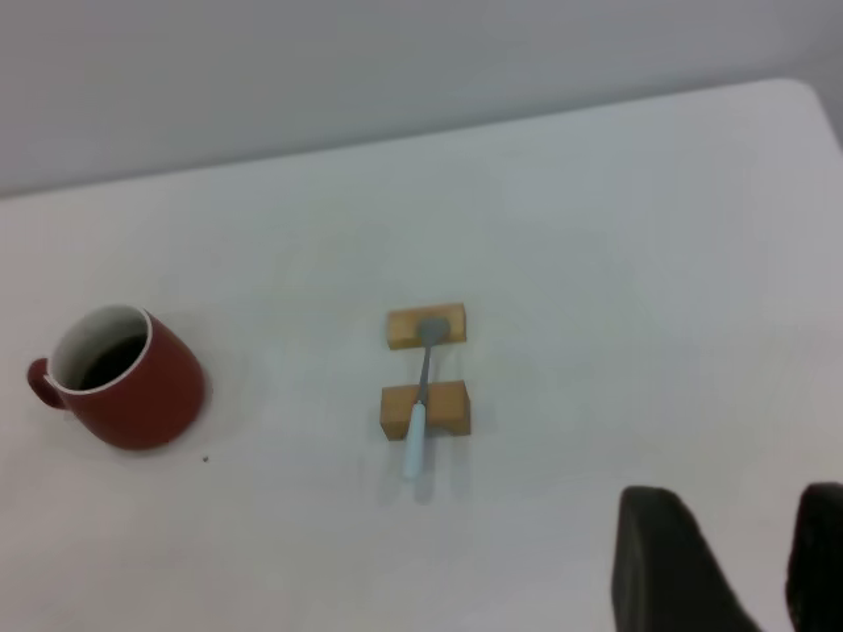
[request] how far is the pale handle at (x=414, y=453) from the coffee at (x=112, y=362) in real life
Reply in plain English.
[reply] Looks like 0.261 meters.
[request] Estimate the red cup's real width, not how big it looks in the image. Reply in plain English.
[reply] Probably around 0.111 meters.
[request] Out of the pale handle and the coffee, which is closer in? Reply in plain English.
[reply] Pretty sure it's the pale handle.
